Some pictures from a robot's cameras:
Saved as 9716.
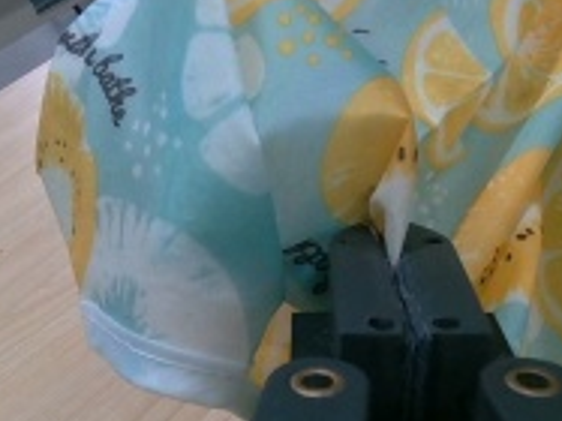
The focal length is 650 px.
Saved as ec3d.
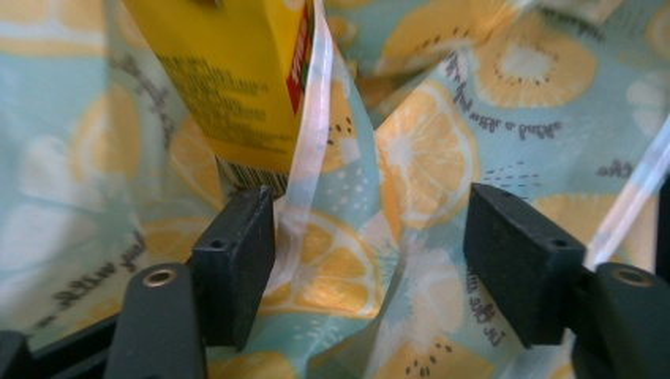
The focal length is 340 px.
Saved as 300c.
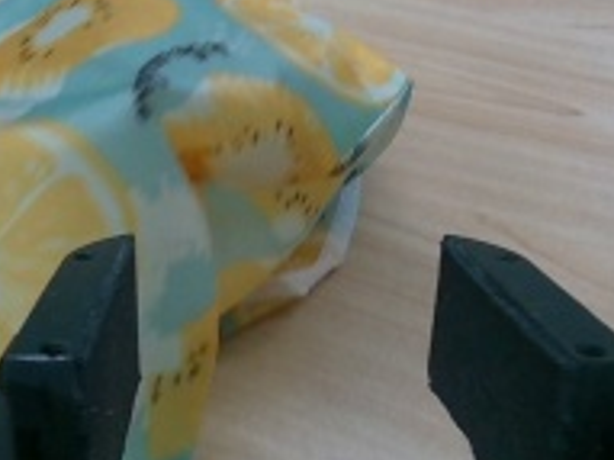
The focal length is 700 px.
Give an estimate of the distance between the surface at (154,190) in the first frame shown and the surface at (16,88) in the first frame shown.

46 centimeters

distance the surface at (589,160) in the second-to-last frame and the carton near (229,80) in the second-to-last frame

13 centimeters

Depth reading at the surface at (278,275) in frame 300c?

20 centimeters

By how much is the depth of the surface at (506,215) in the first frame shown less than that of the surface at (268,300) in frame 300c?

8 centimeters

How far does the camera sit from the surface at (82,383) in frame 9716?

26 centimeters

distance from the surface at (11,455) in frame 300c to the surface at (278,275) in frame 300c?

14 centimeters

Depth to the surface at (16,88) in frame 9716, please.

51 centimeters

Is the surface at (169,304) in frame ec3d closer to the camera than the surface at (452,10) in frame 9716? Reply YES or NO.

YES

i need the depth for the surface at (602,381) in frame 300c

7 centimeters

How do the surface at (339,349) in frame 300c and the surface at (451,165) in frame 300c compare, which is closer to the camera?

the surface at (339,349) in frame 300c

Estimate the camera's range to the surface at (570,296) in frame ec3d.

7 centimeters

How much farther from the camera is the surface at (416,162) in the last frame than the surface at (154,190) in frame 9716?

15 centimeters

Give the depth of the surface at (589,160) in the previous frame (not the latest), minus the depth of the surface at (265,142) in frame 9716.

3 centimeters

